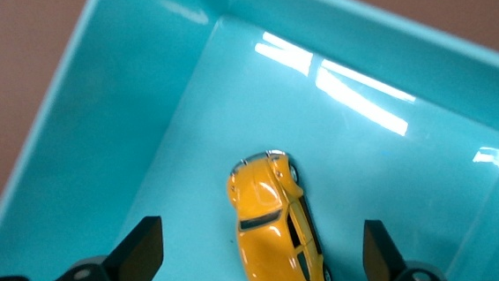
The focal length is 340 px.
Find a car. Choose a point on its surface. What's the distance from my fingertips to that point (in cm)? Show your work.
Where the fingertips would meet: at (263, 238), depth ≈ 16.4 cm
Car: at (277, 241), depth ≈ 21.1 cm
Ahead = object depth - fingertip depth = 21.1 - 16.4 = 4.7 cm
Right of the fingertips ≈ 0.6 cm
Down from the fingertips ≈ 2.0 cm
Straight-line distance = √(ahead² + right² + down²) = √(4.7² + 0.6² + 2.0²) = 5.1 cm
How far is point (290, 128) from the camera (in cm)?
24.6
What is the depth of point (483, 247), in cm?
19.8
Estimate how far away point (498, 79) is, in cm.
13.2
